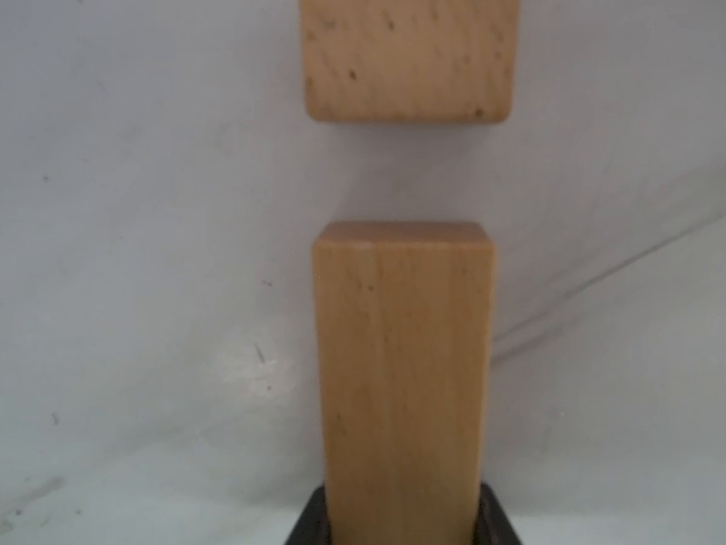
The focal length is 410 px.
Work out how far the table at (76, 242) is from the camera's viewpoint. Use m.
Roughly 0.084 m.
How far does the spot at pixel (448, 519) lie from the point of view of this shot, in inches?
It's roughly 2.9 in from the lens.
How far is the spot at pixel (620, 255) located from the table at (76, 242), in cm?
Close to 10.3 cm.
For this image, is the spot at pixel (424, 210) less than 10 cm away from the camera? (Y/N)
Y
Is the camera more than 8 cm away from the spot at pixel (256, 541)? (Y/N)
Y
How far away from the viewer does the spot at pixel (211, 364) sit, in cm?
8.9 cm from the camera.
